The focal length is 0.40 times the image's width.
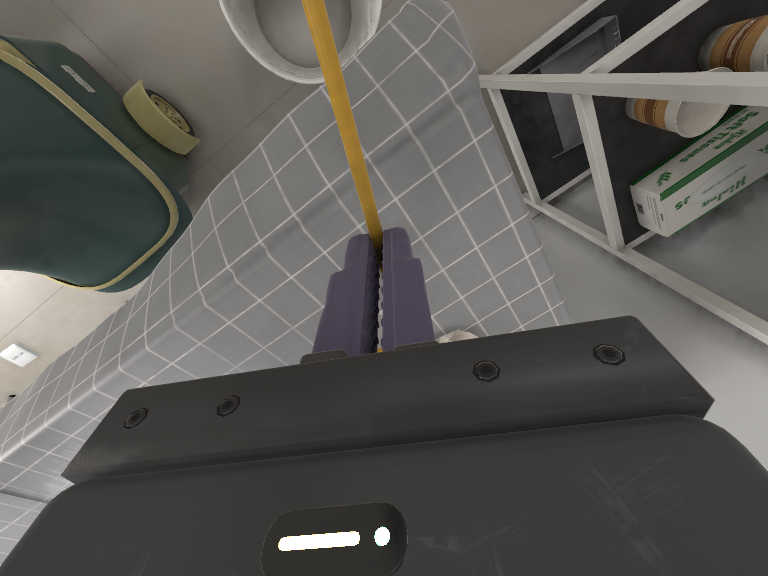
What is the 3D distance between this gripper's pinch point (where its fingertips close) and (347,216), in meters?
0.114

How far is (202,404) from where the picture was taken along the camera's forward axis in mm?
67

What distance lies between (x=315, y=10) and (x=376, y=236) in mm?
76

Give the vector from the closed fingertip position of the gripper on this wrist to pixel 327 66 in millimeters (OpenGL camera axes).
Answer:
(-16, 49, 53)

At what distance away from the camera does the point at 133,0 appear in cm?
69.3

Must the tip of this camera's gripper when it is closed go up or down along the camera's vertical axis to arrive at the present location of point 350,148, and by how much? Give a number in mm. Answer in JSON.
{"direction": "up", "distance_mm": 32}

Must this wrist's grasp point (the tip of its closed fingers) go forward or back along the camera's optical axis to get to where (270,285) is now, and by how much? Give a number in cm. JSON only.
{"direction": "forward", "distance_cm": 12.4}

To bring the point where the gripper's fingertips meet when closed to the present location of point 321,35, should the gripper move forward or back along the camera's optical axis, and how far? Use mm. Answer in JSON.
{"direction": "back", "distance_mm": 58}

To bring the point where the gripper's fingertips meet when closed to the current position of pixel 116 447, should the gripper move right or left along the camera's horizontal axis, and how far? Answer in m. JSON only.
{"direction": "left", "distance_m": 0.050}

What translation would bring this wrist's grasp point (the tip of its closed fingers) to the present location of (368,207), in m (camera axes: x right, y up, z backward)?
(-0.005, 0.015, 0.020)

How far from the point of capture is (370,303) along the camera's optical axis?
0.382ft

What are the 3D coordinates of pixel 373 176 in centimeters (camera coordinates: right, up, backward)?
(-0.8, 8.3, -24.3)

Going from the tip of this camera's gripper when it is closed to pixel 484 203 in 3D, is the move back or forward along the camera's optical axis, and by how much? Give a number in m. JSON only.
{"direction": "forward", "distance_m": 0.120}

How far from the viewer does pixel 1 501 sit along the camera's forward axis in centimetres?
35.7

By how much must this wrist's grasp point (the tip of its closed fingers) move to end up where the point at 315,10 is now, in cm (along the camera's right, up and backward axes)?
(-1.8, 5.9, 6.2)

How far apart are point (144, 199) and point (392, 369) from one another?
0.762 metres

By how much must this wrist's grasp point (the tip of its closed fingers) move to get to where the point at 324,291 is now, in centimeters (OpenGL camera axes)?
(-5.1, -2.1, -13.7)

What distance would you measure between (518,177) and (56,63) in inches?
44.92

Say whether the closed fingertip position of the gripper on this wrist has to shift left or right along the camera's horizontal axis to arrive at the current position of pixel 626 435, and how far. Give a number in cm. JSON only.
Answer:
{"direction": "right", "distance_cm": 3.5}

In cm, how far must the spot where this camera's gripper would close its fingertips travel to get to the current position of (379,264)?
0.7
